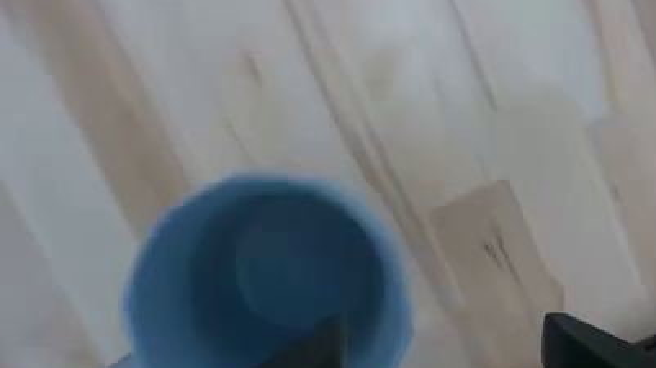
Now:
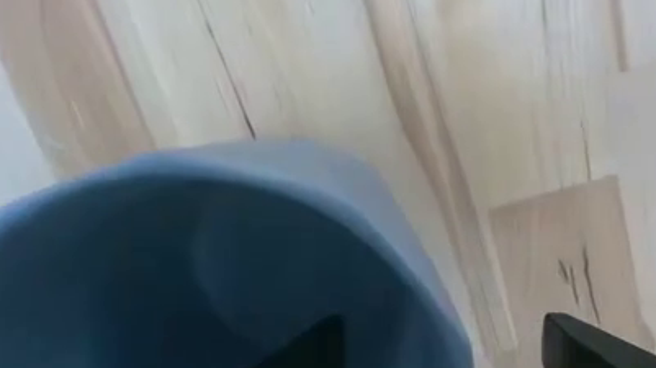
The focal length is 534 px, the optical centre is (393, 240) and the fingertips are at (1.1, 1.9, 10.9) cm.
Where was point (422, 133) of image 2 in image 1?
[372, 168]
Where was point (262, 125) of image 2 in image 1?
[261, 164]
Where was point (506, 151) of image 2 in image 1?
[430, 173]
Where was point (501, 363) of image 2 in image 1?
[457, 320]
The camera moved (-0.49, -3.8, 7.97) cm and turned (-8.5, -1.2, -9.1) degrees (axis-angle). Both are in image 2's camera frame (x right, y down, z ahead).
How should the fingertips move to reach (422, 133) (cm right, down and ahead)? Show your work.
In image 1: (372, 168)
Lens distortion: small
With the camera's turn undone = (372, 168) rotated by (8.5, 1.2, 9.1) degrees = (401, 84)
Parallax in y = 84 - 133 = -49 px
Pixels from centre = 84 - 240 = -156 px
Depth = (focal length * move down - pixels from centre * move ahead) / parallax = (534 * (-3.8) - (-156) * 7.97) / (-49) = (-2029.2 - (-1243.32)) / (-49) = -785.88 / (-49) = 16.0 cm
Right of the camera = (x - centre x) * depth / focal length = (422 - 393) * 16.0 / 534 = 0.9 cm
Down from the camera = (y - centre y) * depth / focal length = (133 - 240) * 16.0 / 534 = -3.2 cm
Offset = (right, down, depth) - fingertips = (0.9, -3.2, 16.0) - (1.1, 1.9, 10.9) = (-0.2, -5.1, 5.1) cm
Between the fingers? no
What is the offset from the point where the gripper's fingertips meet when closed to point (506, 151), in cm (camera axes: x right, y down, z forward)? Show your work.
In image 1: (430, 173)
Lens distortion: small
With the camera's turn undone = (430, 173) rotated by (8.5, 1.2, 9.1) degrees = (459, 98)
Parallax in y = 98 - 151 = -53 px
Pixels from centre = 98 - 240 = -142 px
Depth = (focal length * move down - pixels from centre * move ahead) / parallax = (534 * (-3.8) - (-142) * 7.97) / (-53) = (-2029.2 - (-1131.74)) / (-53) = -897.46 / (-53) = 16.9 cm
Right of the camera = (x - centre x) * depth / focal length = (506 - 393) * 16.9 / 534 = 3.6 cm
Down from the camera = (y - centre y) * depth / focal length = (151 - 240) * 16.9 / 534 = -2.8 cm
Offset = (right, down, depth) - fingertips = (3.6, -2.8, 16.9) - (1.1, 1.9, 10.9) = (2.5, -4.7, 6.0) cm
Between the fingers? no
